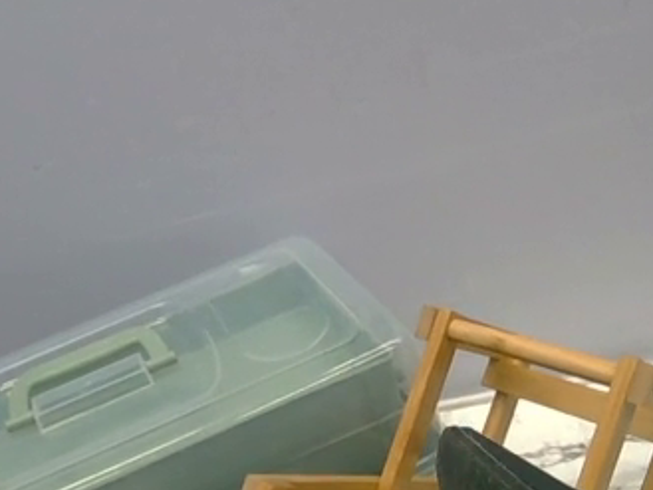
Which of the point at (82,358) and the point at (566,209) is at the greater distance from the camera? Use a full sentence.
Comparing the point at (82,358) with the point at (566,209), the object at greater depth is the point at (566,209).
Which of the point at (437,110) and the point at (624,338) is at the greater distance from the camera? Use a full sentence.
Comparing the point at (437,110) with the point at (624,338), the object at greater depth is the point at (624,338).
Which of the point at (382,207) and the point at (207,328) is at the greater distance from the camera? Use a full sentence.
Comparing the point at (382,207) with the point at (207,328), the object at greater depth is the point at (382,207).
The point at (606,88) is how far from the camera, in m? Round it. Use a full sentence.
In camera coordinates, the point at (606,88) has a depth of 0.62 m.
